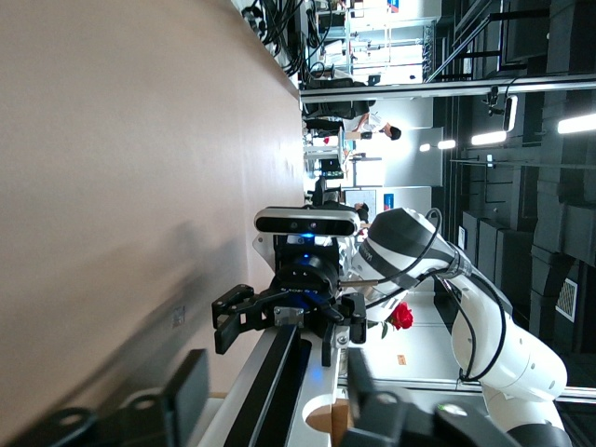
From where this photo was taken, how far away is the surface at [170, 157]?
Maybe 16.1 inches.

What's the z-distance of the surface at [88, 397] from the camera?
Around 10.9 inches.

If I'm looking through this camera, how far away is the surface at [139, 425]?
Its depth is about 4.0 inches.

how far is the surface at [269, 357] from the surface at [170, 157] in real life
Looks like 10.2 inches.

When you look at this photo, can you tell me which of the two, the surface at [174, 343] or the surface at [94, 107], is positioned farther away from the camera that took it?
The surface at [174, 343] is deeper.

What is the distance between the surface at [277, 26] and the surface at [88, 397], measured point to point?
They're about 31.9 inches apart.

What's the as-the-crow-flies distance from the surface at [139, 425] to the surface at [94, 107]?
The distance is about 10.6 inches.

is the surface at [277, 26] more distant from the lens than the surface at [269, 357]
(Y/N)
Y

